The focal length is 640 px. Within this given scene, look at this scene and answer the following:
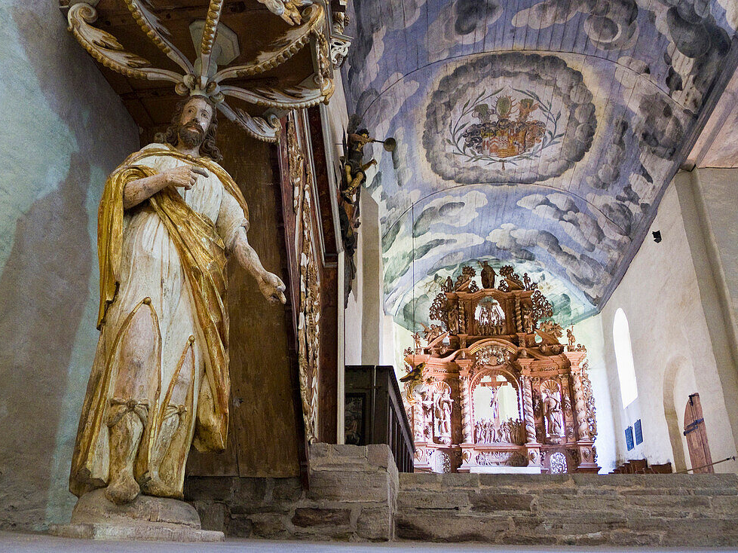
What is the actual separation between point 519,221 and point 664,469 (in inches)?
242

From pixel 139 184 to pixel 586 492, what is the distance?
12.0 ft

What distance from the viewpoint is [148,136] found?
341 centimetres

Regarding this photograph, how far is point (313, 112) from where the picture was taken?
4956 mm

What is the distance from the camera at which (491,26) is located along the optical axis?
370 inches

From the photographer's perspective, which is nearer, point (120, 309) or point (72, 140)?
point (120, 309)

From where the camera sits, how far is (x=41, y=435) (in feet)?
8.16

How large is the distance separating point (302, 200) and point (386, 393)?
2.99 metres

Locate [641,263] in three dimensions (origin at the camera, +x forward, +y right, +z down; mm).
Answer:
(11959, 5100, -247)

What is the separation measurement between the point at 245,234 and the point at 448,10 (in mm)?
7387

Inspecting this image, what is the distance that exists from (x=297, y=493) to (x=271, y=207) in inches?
60.2

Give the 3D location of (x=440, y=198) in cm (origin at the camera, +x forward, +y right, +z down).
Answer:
(1351, 151, -164)

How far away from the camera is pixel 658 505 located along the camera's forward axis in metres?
4.26

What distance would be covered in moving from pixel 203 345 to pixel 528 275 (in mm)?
15304

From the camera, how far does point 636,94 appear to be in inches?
383

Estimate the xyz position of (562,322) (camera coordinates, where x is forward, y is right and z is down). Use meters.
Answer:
(17.00, 5.14, 1.23)

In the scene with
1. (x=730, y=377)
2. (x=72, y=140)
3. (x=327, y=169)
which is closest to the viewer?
(x=72, y=140)

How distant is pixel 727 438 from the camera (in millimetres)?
8306

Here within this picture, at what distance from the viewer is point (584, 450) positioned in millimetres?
13697

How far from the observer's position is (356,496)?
346 centimetres

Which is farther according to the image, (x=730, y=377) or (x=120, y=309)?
(x=730, y=377)

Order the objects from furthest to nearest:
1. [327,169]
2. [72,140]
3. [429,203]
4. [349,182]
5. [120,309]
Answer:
1. [429,203]
2. [349,182]
3. [327,169]
4. [72,140]
5. [120,309]

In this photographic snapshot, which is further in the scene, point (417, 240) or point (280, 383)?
point (417, 240)
